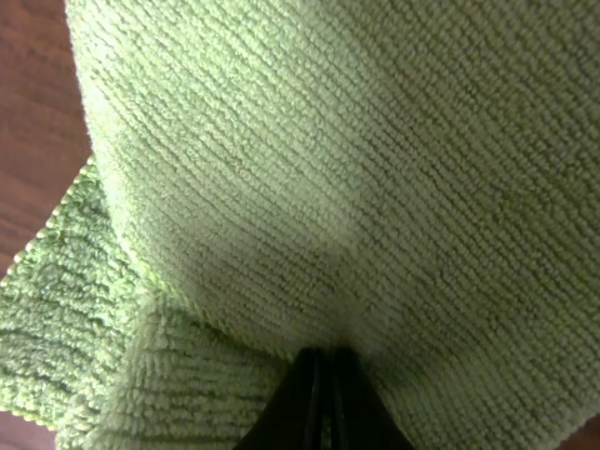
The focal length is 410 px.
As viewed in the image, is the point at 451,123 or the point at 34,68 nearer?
the point at 451,123

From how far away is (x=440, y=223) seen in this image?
3.03 inches

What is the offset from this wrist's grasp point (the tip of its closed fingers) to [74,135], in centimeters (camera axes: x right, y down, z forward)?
(-6.2, -5.7, 1.1)

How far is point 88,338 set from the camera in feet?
0.306

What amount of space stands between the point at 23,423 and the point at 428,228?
11.3 centimetres

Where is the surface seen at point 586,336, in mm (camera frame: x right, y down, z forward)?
(58, 23, 78)

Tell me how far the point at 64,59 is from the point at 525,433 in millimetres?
142

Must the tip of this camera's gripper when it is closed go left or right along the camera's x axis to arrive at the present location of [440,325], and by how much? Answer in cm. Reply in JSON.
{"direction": "right", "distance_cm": 2.5}

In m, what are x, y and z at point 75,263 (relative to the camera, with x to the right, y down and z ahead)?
(-0.050, 0.008, 0.093)

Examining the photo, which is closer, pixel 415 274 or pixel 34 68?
pixel 415 274

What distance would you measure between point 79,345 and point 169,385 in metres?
0.025

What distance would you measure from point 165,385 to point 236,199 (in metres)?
0.041

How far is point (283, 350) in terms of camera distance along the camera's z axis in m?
0.093

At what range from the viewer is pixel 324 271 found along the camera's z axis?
0.084 meters

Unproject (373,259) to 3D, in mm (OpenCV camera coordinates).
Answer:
(15, 7, 81)

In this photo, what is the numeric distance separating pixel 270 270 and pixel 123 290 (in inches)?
1.36

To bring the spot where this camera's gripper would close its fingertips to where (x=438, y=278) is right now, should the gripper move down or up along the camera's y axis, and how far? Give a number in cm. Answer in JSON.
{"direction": "up", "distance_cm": 2.3}

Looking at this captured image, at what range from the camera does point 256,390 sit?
8.9 centimetres

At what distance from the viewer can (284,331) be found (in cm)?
9.1

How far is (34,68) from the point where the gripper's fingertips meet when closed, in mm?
104

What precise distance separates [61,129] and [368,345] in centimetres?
9.3

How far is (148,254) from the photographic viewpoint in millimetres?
89

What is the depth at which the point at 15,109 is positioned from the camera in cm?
10.7

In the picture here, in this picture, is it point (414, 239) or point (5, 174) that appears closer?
point (414, 239)

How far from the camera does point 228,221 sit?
0.274 ft
